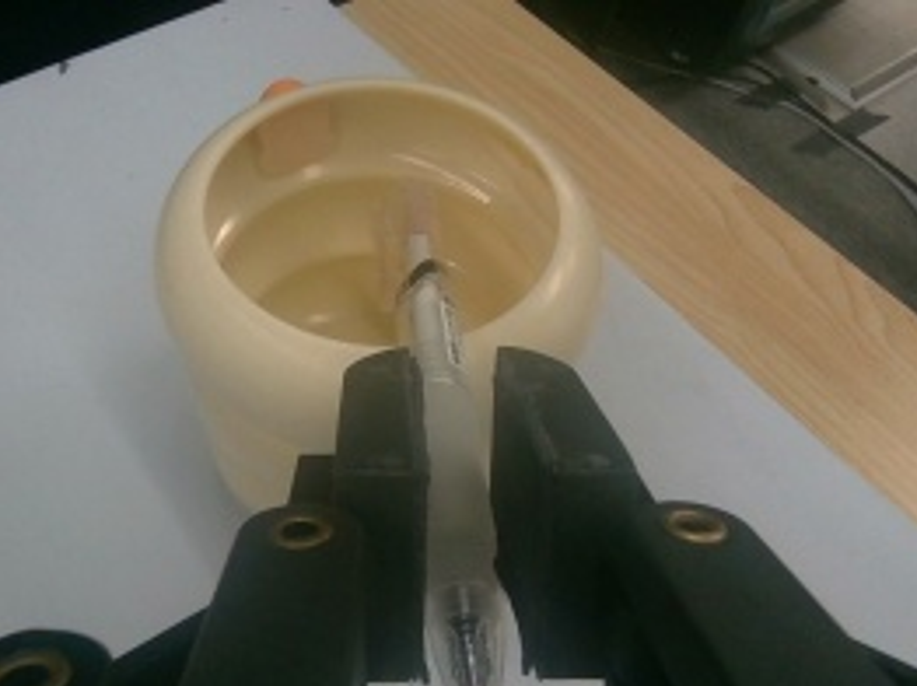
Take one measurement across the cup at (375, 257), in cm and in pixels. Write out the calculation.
Real size ≈ 9.7 cm
Endpoints: (176, 342), (569, 175)
Apparent size = √((569 − 176)² + (342 − 175)²) = 427 px
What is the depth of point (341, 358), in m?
0.149
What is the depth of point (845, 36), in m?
1.620
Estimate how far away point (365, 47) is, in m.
0.354
